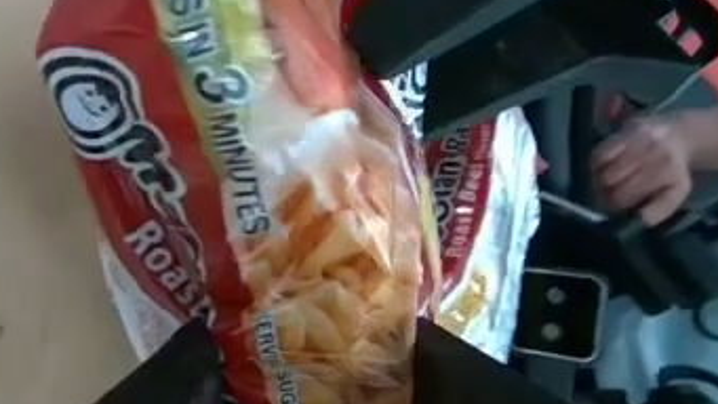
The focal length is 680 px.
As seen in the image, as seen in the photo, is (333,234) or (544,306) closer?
(333,234)

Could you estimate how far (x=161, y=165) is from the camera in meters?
0.09

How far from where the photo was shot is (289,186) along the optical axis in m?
0.09

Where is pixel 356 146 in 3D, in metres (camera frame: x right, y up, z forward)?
(-0.001, 0.008, 0.099)

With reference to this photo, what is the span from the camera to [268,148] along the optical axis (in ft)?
0.31

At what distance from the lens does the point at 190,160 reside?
0.304ft

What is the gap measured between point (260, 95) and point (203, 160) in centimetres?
1.2

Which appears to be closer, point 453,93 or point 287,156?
point 287,156

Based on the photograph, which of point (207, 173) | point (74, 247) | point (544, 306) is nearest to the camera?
point (207, 173)

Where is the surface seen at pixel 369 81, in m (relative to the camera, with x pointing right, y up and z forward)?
(0.001, 0.018, 0.106)

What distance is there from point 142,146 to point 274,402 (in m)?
0.04

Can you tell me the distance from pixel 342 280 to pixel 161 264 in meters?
0.03

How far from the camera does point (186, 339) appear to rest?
91 millimetres

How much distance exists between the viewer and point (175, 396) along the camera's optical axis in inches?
2.89

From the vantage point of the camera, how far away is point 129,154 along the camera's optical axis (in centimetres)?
9.4

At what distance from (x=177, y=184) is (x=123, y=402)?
34 millimetres

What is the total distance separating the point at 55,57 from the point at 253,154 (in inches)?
1.23

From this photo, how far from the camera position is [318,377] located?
0.09 metres

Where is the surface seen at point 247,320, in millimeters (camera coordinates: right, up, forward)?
(-16, -16, 93)

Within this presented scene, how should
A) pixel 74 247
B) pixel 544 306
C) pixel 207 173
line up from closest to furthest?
pixel 207 173 < pixel 74 247 < pixel 544 306

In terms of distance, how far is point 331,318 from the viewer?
0.309 feet

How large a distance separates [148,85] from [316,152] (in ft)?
0.08

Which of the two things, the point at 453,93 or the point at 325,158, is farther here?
the point at 453,93
